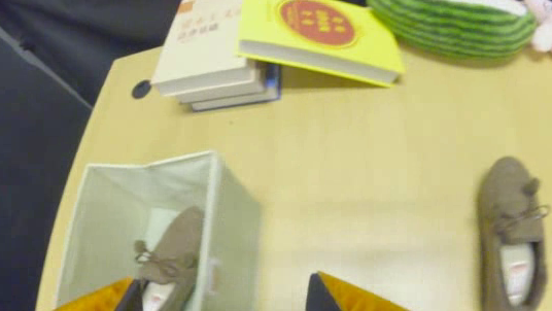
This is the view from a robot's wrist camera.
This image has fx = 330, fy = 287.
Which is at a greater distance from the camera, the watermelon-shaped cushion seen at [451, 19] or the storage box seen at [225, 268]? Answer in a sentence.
The watermelon-shaped cushion sits farther back.
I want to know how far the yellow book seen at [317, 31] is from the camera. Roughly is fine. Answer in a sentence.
The yellow book seen at [317, 31] sits about 48 cm away.
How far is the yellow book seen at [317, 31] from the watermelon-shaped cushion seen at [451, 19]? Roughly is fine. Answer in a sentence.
They're about 22 cm apart.
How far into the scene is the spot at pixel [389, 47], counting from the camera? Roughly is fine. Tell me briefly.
Roughly 51 cm from the viewpoint.
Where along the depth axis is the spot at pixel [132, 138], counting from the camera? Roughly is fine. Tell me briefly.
Approximately 62 cm.
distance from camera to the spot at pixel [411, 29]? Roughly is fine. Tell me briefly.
49 cm from the camera.
